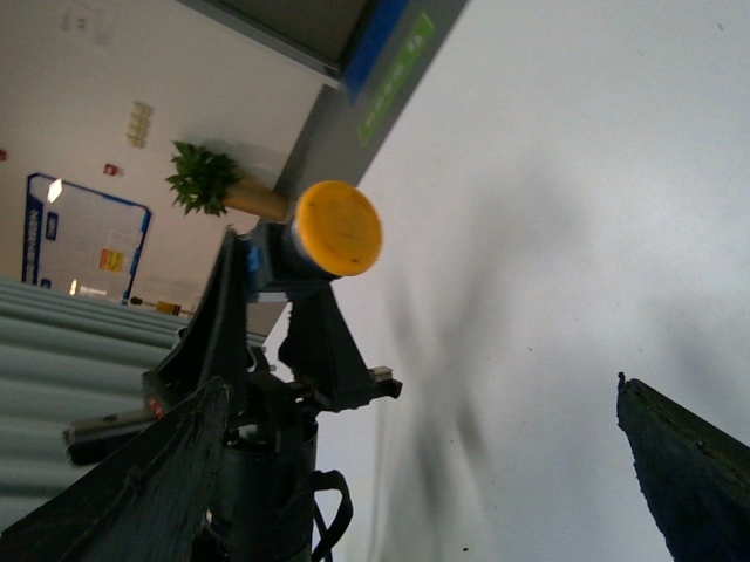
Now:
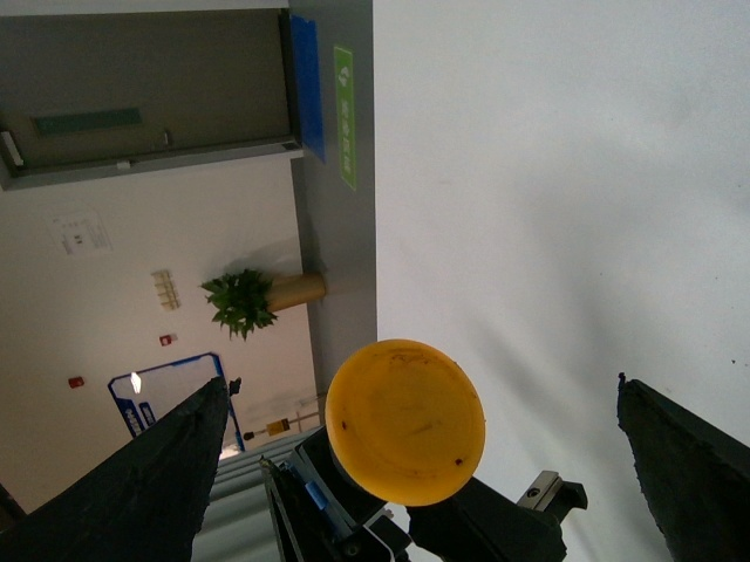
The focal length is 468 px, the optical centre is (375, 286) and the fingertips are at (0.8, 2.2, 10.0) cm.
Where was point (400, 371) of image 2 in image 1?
[351, 203]
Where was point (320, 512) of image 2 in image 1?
[249, 273]
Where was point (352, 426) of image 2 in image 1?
[315, 207]
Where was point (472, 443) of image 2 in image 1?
[367, 257]
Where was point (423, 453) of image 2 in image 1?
[340, 244]
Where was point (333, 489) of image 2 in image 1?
[271, 254]
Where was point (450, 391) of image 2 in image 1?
[370, 230]
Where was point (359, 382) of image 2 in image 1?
[330, 192]
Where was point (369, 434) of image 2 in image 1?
[320, 217]
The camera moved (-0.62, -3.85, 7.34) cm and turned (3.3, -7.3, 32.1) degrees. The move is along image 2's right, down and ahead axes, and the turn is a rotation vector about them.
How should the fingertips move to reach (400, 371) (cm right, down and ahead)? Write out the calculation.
Same point in image 1: (351, 203)
Lens distortion: small
Corrected for the turn = (351, 203) rotated by (-3.3, 7.3, -32.1) degrees = (375, 238)
Disparity in y = 238 - 371 = -133 px
Pixels from centre = 238 - 286 = -48 px
Depth = (focal length * move down - pixels from centre * move ahead) / disparity = (468 * (-3.85) - (-48) * 7.34) / (-133) = (-1801.8 - (-352.32)) / (-133) = -1449.48 / (-133) = 10.9 cm
Right of the camera = (x - centre x) * depth / focal length = (400 - 375) * 10.9 / 468 = 0.6 cm
Down from the camera = (y - centre y) * depth / focal length = (371 - 286) * 10.9 / 468 = 2.0 cm
From the fingertips = (right, down, depth) - fingertips = (0.6, 2.0, 10.9) - (0.8, 2.2, 10.0) = (-0.2, -0.2, 0.9) cm
Between the fingers? maybe
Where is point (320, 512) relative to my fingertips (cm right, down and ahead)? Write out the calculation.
Same point in image 1: (249, 273)
Lens distortion: small
Corrected for the turn = (249, 273) rotated by (-3.3, 7.3, -32.1) degrees = (327, 350)
Disparity in y = 350 - 512 = -162 px
Pixels from centre = 350 - 286 = 64 px
Depth = (focal length * move down - pixels from centre * move ahead) / disparity = (468 * (-3.85) - 64 * 7.34) / (-162) = (-1801.8 - 469.76) / (-162) = -2271.56 / (-162) = 14.0 cm
Right of the camera = (x - centre x) * depth / focal length = (320 - 375) * 14.0 / 468 = -1.6 cm
Down from the camera = (y - centre y) * depth / focal length = (512 - 286) * 14.0 / 468 = 6.8 cm
From the fingertips = (right, down, depth) - fingertips = (-1.6, 6.8, 14.0) - (0.8, 2.2, 10.0) = (-2.4, 4.6, 4.0) cm
Between the fingers? no
